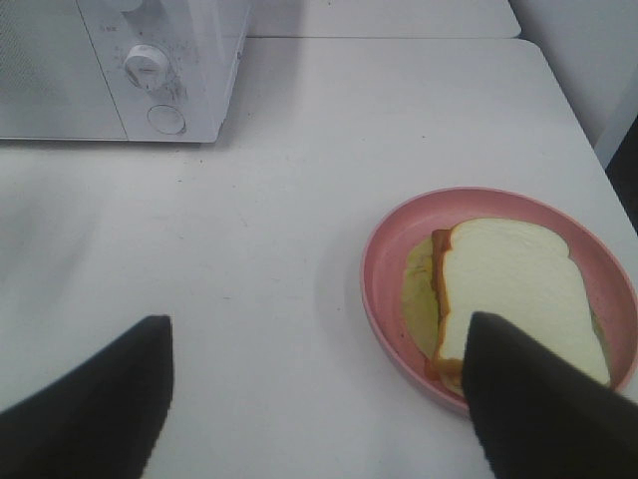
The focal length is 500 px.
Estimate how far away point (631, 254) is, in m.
0.44
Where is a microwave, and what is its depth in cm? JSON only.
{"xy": [125, 70], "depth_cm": 44.4}
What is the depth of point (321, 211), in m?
0.48
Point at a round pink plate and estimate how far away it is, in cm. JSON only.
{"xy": [442, 209], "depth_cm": 45.5}
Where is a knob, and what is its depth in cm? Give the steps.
Pixel: (147, 65)
Edge pixels: (142, 88), (150, 46)
Apparent size = sqrt((150 - 142)^2 + (88 - 46)^2) = 43 px
Actual size: about 3.8 cm
Distance from the camera = focal length * actual size / apparent size = 500 * 3.8 / 43 = 44.2 cm
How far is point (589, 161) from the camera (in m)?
0.53
